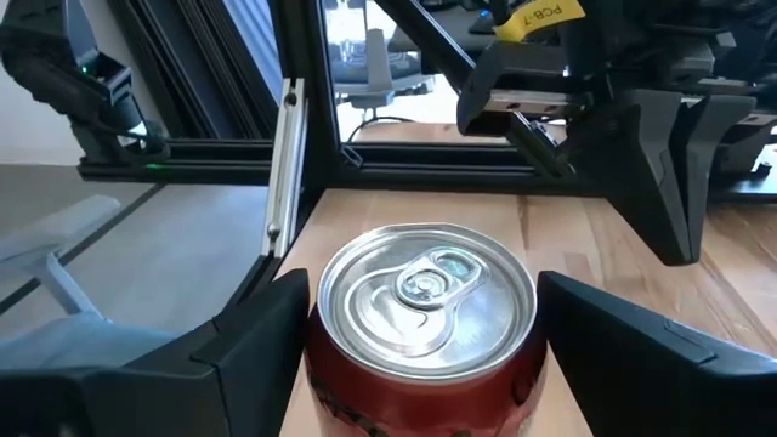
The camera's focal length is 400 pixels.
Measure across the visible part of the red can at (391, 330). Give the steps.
Real size ~ 5.2 cm
Edges: (310, 330), (538, 330)
Size in the image = 538 - 310 = 228 px
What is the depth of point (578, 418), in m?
0.19
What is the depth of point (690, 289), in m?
0.26
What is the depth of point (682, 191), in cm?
17.9
